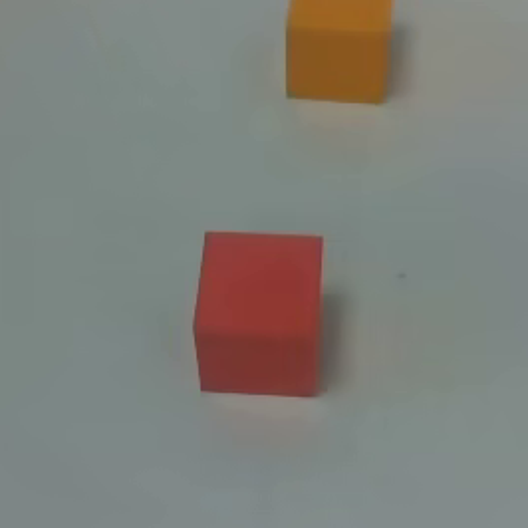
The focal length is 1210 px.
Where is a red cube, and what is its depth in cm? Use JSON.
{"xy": [255, 324], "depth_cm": 38.6}
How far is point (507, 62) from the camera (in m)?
0.514
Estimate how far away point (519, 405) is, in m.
0.409
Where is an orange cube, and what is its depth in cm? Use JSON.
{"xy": [340, 30], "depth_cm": 46.8}
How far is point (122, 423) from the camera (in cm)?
40.8
